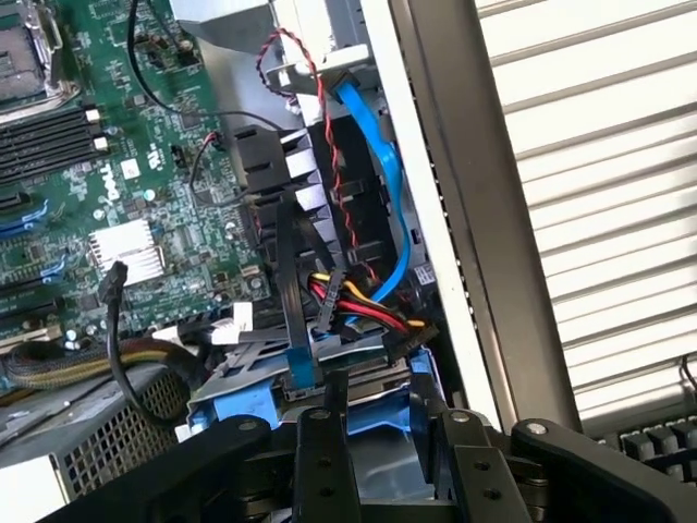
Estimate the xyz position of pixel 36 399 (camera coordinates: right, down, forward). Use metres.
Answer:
(-0.221, 0.094, 0.300)

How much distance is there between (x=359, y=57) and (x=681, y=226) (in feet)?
1.093

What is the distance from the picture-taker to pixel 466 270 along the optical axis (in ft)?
0.588

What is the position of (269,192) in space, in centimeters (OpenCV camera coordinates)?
(-4.7, -4.4, 25.8)

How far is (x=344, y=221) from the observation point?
0.794 feet

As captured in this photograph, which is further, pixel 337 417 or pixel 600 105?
pixel 600 105

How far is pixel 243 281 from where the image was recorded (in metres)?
0.331

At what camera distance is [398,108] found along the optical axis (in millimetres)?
174

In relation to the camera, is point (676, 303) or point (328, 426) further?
point (676, 303)

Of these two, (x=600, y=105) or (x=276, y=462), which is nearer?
(x=276, y=462)

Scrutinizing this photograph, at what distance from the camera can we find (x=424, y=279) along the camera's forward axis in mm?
210

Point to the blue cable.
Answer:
(392, 173)

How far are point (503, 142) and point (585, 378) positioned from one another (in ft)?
0.917

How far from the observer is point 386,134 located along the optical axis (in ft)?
0.597

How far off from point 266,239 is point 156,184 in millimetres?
125

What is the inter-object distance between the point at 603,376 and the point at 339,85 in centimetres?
33.4

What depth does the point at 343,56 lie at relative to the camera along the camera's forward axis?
0.179 m

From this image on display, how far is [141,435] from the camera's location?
0.838 feet
